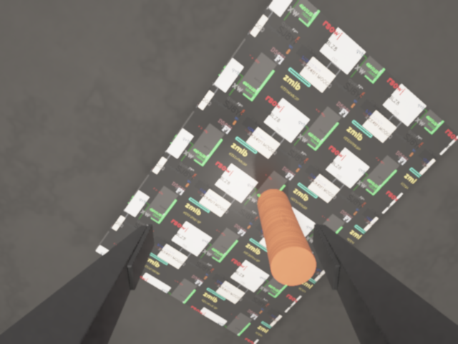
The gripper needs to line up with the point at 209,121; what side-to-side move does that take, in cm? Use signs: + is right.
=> -1.7
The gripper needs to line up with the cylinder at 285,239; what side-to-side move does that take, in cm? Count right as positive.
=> +2.8
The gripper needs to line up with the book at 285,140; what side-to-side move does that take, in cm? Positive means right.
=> +3.8
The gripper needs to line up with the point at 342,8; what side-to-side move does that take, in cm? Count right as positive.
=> +7.4
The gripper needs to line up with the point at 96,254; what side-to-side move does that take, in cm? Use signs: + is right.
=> -11.7
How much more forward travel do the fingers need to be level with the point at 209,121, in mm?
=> 100
